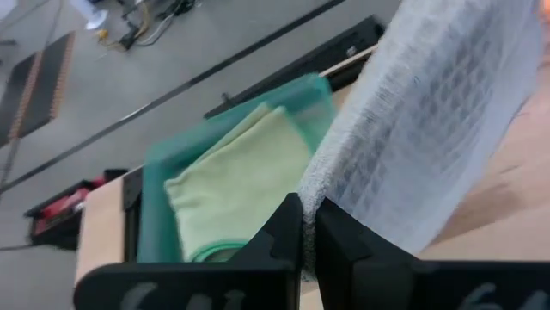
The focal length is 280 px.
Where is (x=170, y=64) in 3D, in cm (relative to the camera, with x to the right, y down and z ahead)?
(-82.6, -72.3, 213.9)

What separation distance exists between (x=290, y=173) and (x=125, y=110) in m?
2.169

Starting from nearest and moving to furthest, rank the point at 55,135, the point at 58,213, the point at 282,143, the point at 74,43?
the point at 282,143, the point at 58,213, the point at 55,135, the point at 74,43

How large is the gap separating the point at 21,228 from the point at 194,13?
6.912 feet

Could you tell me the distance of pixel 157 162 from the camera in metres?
0.382

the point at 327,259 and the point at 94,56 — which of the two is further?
the point at 94,56

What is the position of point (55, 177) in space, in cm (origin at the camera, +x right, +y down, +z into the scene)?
(-169.9, 15.1, 210.6)

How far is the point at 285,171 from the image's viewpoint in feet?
1.104

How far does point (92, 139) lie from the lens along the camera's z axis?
212.7cm

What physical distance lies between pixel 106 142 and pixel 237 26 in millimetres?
1281

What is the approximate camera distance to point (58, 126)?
2.405 metres

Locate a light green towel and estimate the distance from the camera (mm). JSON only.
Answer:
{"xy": [232, 176], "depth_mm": 355}

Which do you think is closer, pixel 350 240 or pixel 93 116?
pixel 350 240

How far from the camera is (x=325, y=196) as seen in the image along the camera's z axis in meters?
0.095

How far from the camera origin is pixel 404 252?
61mm

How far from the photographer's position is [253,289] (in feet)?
0.117

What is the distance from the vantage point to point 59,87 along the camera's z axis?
8.801 ft

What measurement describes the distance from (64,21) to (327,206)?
4.409 m
